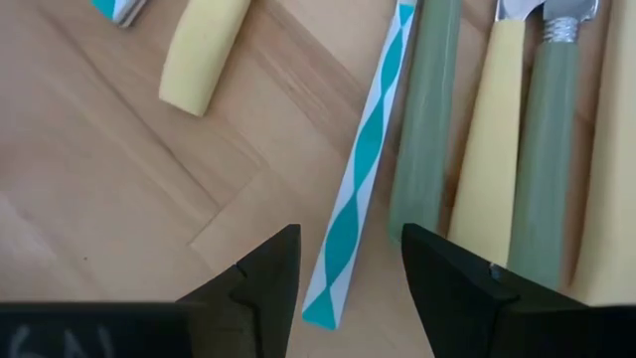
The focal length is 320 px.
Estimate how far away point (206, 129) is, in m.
0.127
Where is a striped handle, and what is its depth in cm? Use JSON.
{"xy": [325, 297], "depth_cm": 11.6}
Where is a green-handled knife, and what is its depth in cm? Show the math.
Location: (535, 257)
Endpoints: (523, 137), (571, 144)
Apparent span = √((571 - 523)² + (144 - 137)²) = 49 px
Physical span ≈ 1.6 cm
Depth = focal length · physical span / apparent span = 320 · 1.6 / 49 = 10.4 cm
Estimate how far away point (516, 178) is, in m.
0.114
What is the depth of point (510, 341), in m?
0.055
